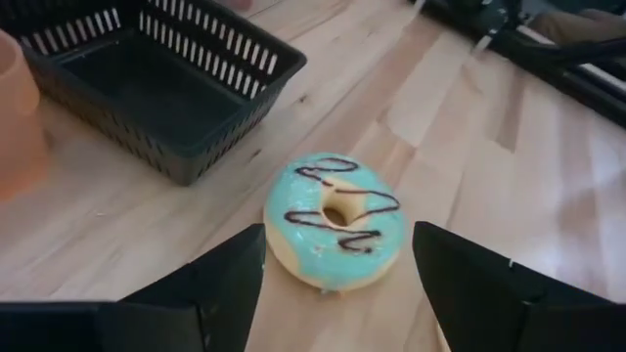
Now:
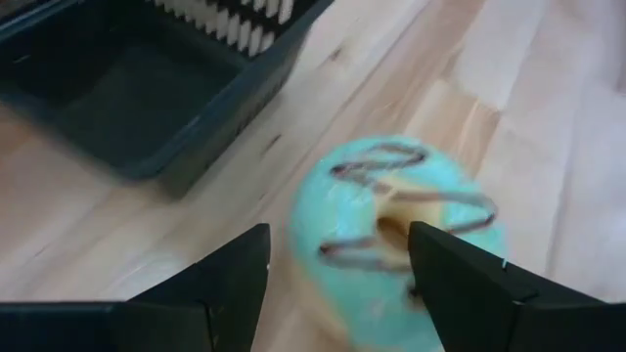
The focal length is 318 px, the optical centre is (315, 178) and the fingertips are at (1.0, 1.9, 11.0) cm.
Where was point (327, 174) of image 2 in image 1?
[292, 172]
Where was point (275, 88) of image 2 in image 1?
[258, 118]
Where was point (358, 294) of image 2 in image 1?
[308, 242]
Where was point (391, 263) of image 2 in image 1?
[330, 226]
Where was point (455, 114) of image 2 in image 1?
[384, 147]
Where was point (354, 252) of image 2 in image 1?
[306, 218]
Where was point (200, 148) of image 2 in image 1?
[212, 150]
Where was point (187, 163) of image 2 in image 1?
[203, 159]
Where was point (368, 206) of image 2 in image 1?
[318, 193]
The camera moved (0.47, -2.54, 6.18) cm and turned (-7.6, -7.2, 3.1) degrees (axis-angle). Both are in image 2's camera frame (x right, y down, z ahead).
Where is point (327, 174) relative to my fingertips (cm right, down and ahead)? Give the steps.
Match in image 1: (292, 172)
Lens distortion: small
Corrected for the turn = (292, 172) rotated by (7.6, 7.2, -3.1) degrees = (331, 130)
Shift in y = 130 - 174 = -44 px
Pixels from centre = 130 - 178 = -48 px
Depth = (focal length × move down - pixels from centre × move ahead) / shift = (318 × (-2.54) - (-48) × 6.18) / (-44) = (-807.72 - (-296.64)) / (-44) = -511.08 / (-44) = 11.6 cm
Right of the camera = (x - centre x) × depth / focal length = (327 - 315) × 11.6 / 318 = 0.4 cm
Down from the camera = (y - centre y) × depth / focal length = (174 - 178) × 11.6 / 318 = -0.1 cm
From the fingertips = (right, down, depth) - fingertips = (0.4, -0.1, 11.6) - (1.0, 1.9, 11.0) = (-0.6, -2.0, 0.6) cm
If I closed now, would that point be between the fingertips? maybe
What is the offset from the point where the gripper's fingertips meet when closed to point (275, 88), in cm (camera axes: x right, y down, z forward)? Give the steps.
Match in image 1: (258, 118)
Lens distortion: small
Corrected for the turn = (258, 118) rotated by (7.6, 7.2, -3.1) degrees = (293, 76)
Shift in x = 293 - 275 = 18 px
Pixels from centre = 293 - 315 = -22 px
Depth = (focal length × move right - pixels from centre × move ahead) / shift = (318 × 0.47 - (-22) × 6.18) / 18 = (149.46 - (-135.96)) / 18 = 285.42 / 18 = 15.9 cm
Right of the camera = (x - centre x) × depth / focal length = (275 - 315) × 15.9 / 318 = -2.0 cm
Down from the camera = (y - centre y) × depth / focal length = (88 - 178) × 15.9 / 318 = -4.5 cm
From the fingertips = (right, down, depth) - fingertips = (-2.0, -4.5, 15.9) - (1.0, 1.9, 11.0) = (-3.0, -6.4, 4.9) cm
If I closed now, would that point be between the fingertips? no
